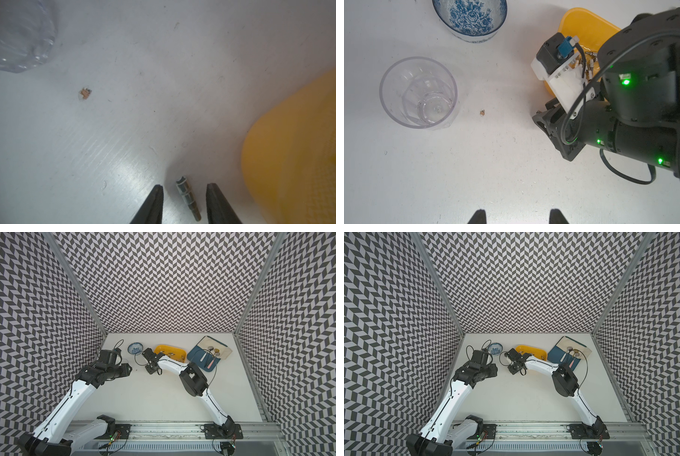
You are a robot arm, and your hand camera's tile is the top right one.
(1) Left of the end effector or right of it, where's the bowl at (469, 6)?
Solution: left
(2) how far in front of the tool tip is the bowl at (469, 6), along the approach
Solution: 295 mm
